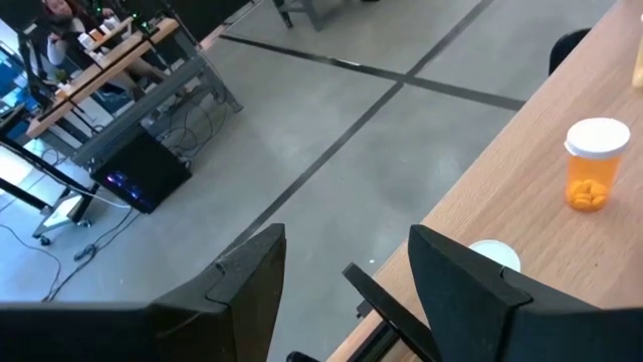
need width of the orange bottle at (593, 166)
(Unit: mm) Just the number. 28
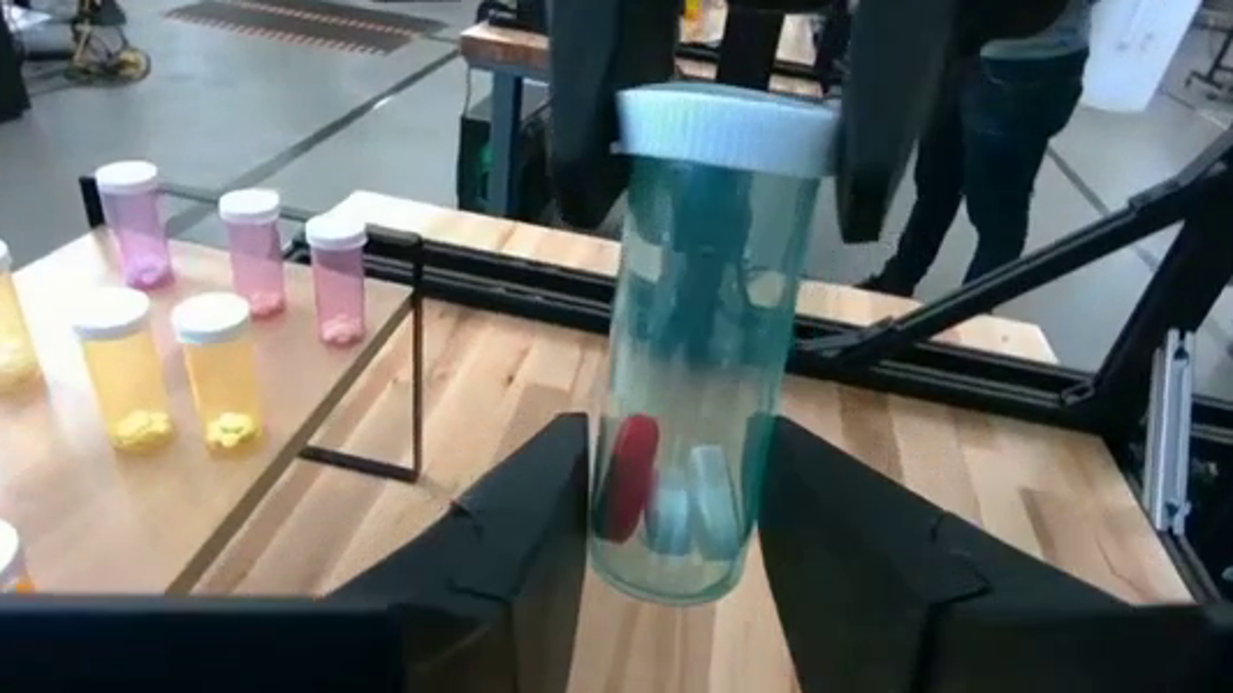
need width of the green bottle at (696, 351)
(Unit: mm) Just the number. 23
